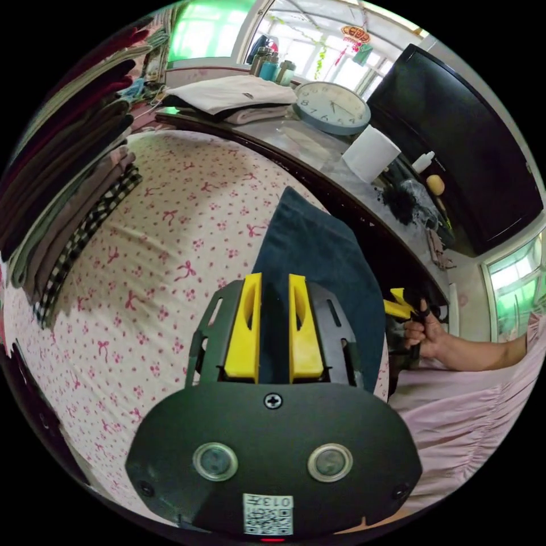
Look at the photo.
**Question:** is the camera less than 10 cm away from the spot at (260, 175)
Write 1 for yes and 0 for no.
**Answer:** 0

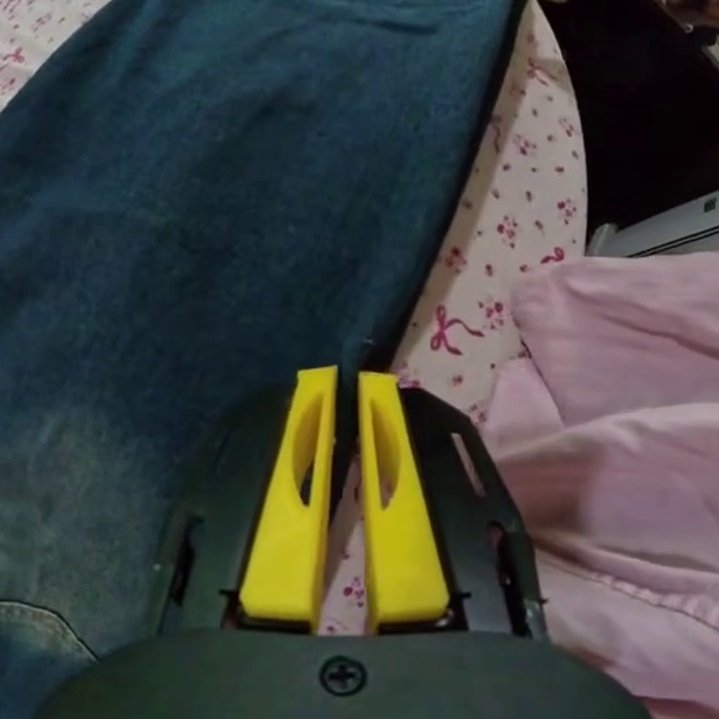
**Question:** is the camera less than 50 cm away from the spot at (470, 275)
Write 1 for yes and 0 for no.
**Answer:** 1

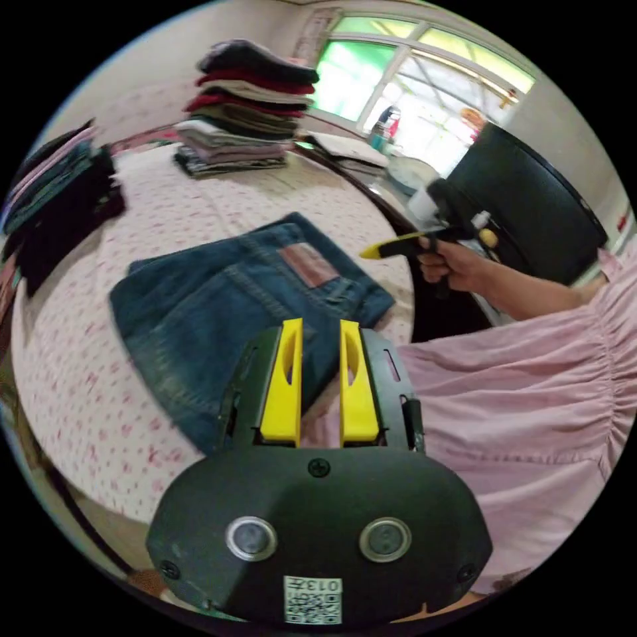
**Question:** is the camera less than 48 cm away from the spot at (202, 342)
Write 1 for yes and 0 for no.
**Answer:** 1

